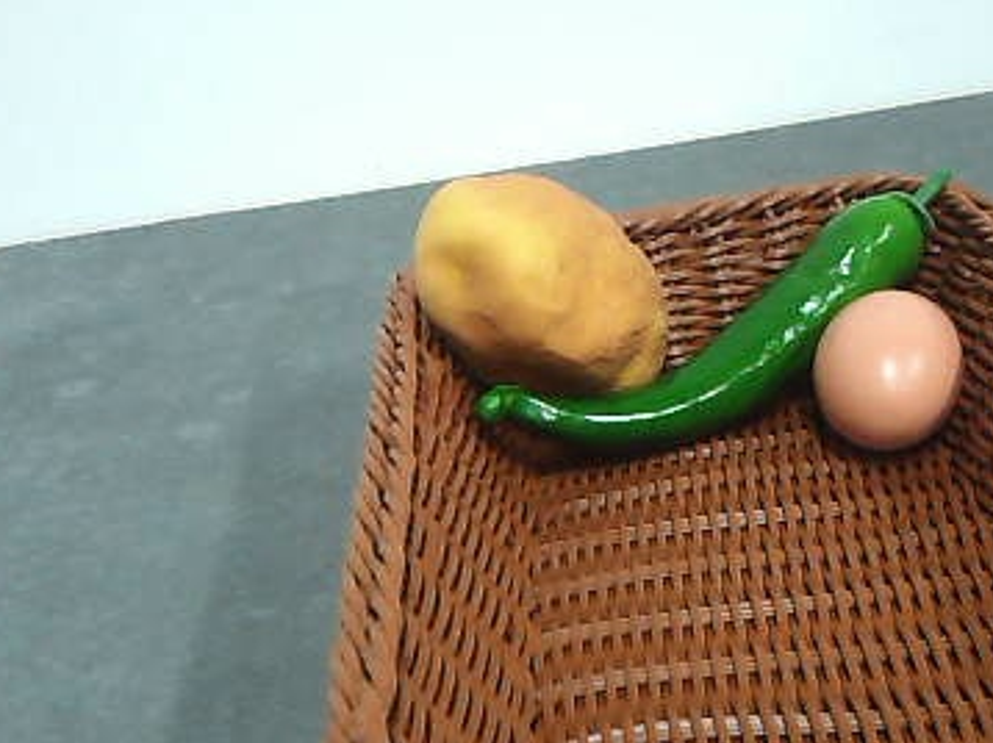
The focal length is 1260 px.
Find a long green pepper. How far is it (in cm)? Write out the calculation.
Position in the image: (722, 370)
Edge pixels: (550, 437), (927, 243)
Span in the image = √((927 − 550)² + (437 − 243)²) = 424 px
True span ≈ 13.7 cm
Depth = focal length × true span / span in the image = 1260 × 13.7 / 424 = 40.7 cm
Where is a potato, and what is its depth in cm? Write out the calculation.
Position in the image: (542, 281)
Edge pixels: (414, 282), (658, 282)
Span in the image = 658 − 414 = 244 px
True span ≈ 7.5 cm
Depth = focal length × true span / span in the image = 1260 × 7.5 / 244 = 38.7 cm
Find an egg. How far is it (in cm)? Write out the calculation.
Position in the image: (886, 364)
Edge pixels: (811, 370), (961, 370)
Span in the image = 961 − 811 = 150 px
True span ≈ 4.3 cm
Depth = focal length × true span / span in the image = 1260 × 4.3 / 150 = 36.1 cm
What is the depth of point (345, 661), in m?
0.24
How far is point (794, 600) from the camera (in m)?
0.33
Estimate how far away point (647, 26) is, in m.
0.67
